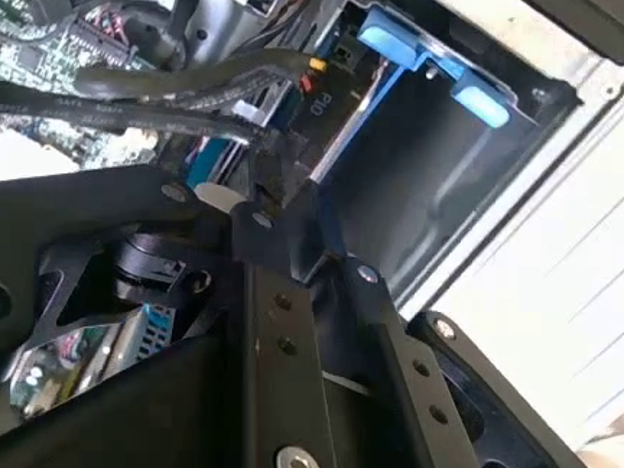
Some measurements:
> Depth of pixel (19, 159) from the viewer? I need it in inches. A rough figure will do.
Somewhere near 12 inches.
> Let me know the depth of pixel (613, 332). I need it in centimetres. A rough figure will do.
I'd say 41 centimetres.
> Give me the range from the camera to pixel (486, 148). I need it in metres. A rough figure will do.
It's 0.20 metres away.
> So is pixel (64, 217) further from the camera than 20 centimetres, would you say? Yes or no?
no
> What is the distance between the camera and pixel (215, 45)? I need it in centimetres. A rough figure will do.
About 30 centimetres.
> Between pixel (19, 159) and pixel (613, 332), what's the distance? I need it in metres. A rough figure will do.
Roughly 0.40 metres.
